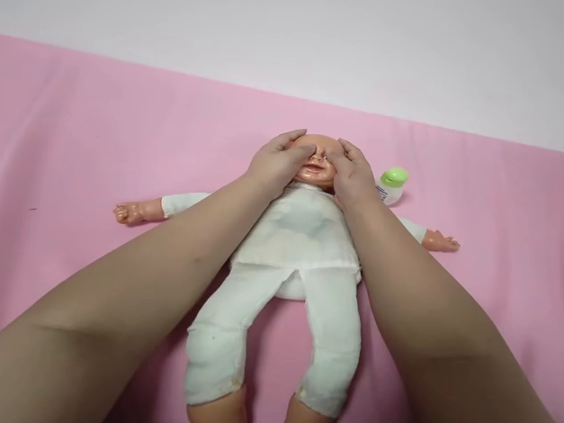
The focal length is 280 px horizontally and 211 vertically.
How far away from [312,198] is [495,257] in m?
0.342

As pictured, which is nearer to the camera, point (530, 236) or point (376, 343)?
point (376, 343)

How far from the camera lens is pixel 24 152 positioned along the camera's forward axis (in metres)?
0.500

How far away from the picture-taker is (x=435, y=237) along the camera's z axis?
0.430 meters

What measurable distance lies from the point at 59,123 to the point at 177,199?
1.125 feet

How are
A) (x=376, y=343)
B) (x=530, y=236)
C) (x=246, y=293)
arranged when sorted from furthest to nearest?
(x=530, y=236) > (x=376, y=343) > (x=246, y=293)

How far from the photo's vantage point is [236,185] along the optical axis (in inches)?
14.18

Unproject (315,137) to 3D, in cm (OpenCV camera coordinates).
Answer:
(5.4, -15.6, 43.0)

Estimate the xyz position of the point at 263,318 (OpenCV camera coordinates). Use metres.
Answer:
(-0.016, 0.154, 0.356)

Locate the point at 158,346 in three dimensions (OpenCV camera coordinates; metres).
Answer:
(-0.106, 0.157, 0.311)

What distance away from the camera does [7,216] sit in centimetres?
43.1

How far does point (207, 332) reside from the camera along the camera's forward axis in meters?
0.289

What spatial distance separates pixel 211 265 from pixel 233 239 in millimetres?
45

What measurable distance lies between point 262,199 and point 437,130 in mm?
651

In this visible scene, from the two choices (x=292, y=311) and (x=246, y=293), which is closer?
(x=246, y=293)

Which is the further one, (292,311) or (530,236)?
(530,236)

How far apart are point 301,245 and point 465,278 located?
27.6cm

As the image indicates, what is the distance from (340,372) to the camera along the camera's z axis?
0.271 m

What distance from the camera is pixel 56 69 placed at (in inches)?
26.09

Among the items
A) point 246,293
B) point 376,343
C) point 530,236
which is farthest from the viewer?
point 530,236

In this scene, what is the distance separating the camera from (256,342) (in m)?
0.340

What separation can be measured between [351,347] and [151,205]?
1.065ft

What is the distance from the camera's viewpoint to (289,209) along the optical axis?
15.28 inches
